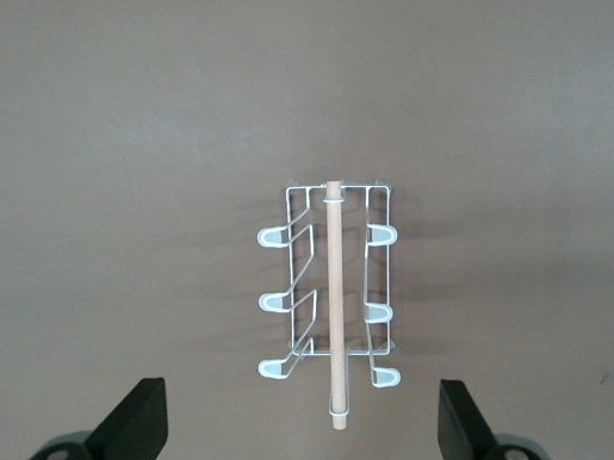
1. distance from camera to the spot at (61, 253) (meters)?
0.65 meters.
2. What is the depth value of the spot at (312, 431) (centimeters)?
66 centimeters.
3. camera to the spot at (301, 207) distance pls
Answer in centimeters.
61 centimeters.
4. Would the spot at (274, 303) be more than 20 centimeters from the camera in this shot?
Yes.
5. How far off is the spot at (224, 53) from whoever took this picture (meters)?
0.59 meters.
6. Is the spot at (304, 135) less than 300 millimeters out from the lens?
No.
